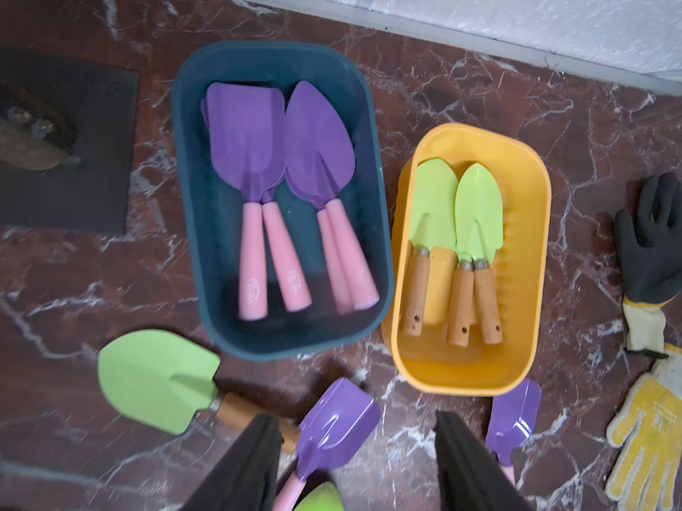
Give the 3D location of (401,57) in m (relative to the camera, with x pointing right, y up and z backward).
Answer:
(0.072, 0.217, -0.355)

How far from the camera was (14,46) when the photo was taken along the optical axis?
0.914 ft

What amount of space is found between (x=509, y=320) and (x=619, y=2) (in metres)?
0.380

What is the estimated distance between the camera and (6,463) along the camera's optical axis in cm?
27.5

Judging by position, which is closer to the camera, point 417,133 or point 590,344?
point 417,133

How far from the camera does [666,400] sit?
16.92 inches

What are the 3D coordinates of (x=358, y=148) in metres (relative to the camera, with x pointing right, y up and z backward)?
(0.019, 0.102, -0.311)

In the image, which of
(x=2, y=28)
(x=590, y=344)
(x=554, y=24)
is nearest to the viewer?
(x=2, y=28)

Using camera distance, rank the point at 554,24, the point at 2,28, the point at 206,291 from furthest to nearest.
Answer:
1. the point at 554,24
2. the point at 2,28
3. the point at 206,291

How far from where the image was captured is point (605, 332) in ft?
1.372

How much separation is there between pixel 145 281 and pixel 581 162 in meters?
0.550

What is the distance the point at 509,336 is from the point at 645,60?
461mm

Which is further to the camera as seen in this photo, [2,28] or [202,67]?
[2,28]

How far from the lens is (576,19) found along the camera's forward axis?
1.227ft

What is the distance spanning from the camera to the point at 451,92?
0.368 m

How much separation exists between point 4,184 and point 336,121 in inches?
11.48

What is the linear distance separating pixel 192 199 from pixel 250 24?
19.7 cm

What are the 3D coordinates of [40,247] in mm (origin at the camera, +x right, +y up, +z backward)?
(-261, 6, -282)

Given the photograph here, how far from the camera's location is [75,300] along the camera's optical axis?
0.287m

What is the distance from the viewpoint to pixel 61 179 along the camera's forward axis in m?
0.282

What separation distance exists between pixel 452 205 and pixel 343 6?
0.246 m

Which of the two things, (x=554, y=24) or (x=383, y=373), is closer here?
(x=383, y=373)

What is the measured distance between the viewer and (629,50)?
1.371 ft
